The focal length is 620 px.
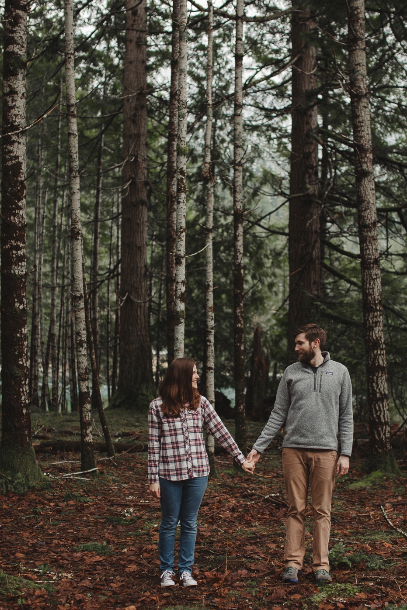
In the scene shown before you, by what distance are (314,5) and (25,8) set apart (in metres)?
5.62

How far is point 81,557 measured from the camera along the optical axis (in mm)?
6046

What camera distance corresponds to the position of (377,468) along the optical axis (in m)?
10.3

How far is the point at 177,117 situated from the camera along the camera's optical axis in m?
9.32

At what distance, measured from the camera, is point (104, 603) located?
485cm

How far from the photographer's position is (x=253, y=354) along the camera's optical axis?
19.5 metres

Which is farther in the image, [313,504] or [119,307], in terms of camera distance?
[119,307]

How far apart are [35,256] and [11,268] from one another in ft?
44.9

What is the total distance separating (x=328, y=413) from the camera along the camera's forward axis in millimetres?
5426

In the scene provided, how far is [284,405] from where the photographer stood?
566cm

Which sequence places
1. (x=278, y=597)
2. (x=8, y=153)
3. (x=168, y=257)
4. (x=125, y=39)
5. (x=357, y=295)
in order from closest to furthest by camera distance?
1. (x=278, y=597)
2. (x=8, y=153)
3. (x=168, y=257)
4. (x=125, y=39)
5. (x=357, y=295)

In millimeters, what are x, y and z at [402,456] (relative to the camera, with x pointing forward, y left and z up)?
(12678, -4191, -3204)

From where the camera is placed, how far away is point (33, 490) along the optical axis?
8609 mm

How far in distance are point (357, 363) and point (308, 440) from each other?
660 centimetres

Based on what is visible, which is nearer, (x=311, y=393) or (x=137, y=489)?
(x=311, y=393)

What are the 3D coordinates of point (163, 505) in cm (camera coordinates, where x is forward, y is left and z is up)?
(533, 35, -175)

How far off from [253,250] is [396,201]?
20.0 ft

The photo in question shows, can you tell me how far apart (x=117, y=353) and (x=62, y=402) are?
4255mm

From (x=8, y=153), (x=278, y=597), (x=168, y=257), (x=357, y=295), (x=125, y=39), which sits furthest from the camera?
(x=357, y=295)

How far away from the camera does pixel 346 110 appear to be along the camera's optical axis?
1479 cm

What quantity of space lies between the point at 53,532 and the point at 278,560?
2632mm

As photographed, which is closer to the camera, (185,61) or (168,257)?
(185,61)

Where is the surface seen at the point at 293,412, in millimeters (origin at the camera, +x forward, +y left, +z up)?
(5521, -818, -977)
